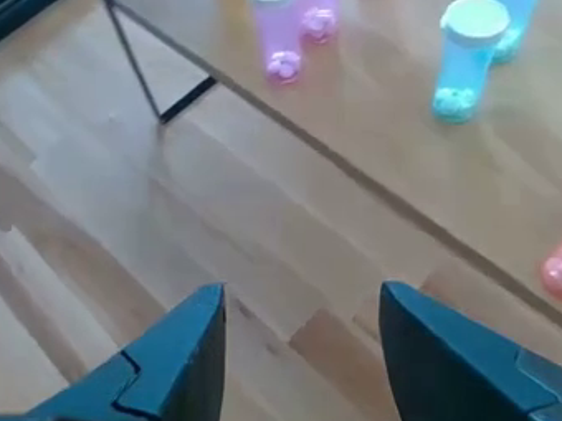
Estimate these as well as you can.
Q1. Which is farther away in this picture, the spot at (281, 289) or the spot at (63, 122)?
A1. the spot at (63, 122)

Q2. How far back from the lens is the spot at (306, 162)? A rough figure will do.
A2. 47 cm

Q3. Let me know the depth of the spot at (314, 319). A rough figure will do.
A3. 40 cm

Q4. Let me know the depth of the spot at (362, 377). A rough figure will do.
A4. 37 cm

